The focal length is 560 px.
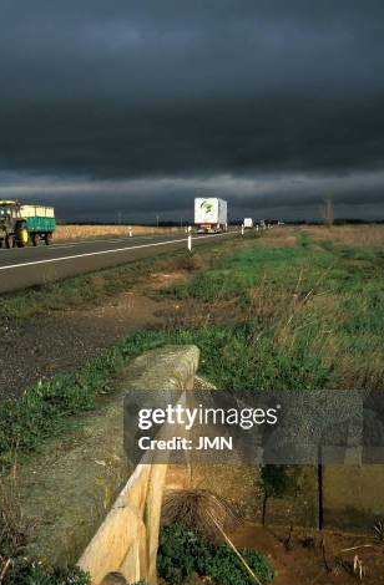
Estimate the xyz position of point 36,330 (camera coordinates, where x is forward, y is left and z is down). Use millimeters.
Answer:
(7849, 2170, 533)

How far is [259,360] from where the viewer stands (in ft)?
21.6

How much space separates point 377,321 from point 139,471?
605 centimetres

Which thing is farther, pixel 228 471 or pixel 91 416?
pixel 228 471

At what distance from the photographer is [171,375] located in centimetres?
516

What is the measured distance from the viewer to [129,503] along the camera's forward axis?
347 centimetres

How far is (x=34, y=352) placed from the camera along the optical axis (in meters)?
6.49

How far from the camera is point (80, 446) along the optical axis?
3.59m

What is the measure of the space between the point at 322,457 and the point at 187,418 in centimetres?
144

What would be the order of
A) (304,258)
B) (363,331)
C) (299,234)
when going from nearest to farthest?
(363,331), (304,258), (299,234)

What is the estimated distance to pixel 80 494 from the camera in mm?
2921

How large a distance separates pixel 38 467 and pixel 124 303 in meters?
8.19

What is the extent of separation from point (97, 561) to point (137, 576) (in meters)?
1.17

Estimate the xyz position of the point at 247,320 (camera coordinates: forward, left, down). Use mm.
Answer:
(8411, -827, 420)

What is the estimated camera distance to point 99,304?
11.0 meters

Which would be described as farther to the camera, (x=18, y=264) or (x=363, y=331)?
(x=18, y=264)

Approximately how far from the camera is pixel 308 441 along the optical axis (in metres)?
5.63

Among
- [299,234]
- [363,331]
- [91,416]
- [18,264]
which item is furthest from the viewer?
[299,234]

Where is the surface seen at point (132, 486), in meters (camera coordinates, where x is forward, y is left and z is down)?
(3.56, 0.38, 1.23)

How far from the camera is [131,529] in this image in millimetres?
3570

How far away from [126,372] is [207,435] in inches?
45.6

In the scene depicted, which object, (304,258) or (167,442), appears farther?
(304,258)

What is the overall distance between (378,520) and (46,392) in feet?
12.0
